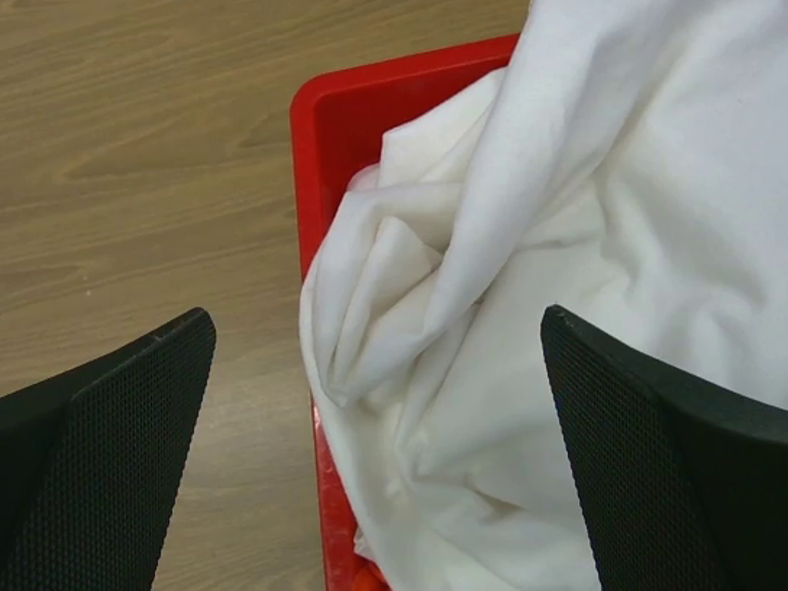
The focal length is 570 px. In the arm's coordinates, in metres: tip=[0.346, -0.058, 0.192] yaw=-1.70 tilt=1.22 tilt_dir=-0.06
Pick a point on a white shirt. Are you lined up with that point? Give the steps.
White shirt: at (612, 186)
Where the gripper would land if it went straight down: (396, 343)
Gap right in the image ≈ 0.078 m
Gap up in the image ≈ 0.061 m
Image right, in the arm's axes = (cos(yaw), sin(yaw)) = (cos(-1.70), sin(-1.70)) = (-0.129, -0.992)
Image up, in the arm's axes = (-sin(yaw), cos(yaw)) = (0.992, -0.129)
Move = gap right · image right + gap up · image up = 0.078 · (-0.129, -0.992) + 0.061 · (0.992, -0.129) = (0.050, -0.085) m
New position = tip + move = (0.346, -0.058) + (0.050, -0.085) = (0.396, -0.143) m
Distance to move = √(0.050² + (-0.085)²) = 0.099 m
Lined up (within 0.02 m)? 0.099 ≥ 0.02, so no
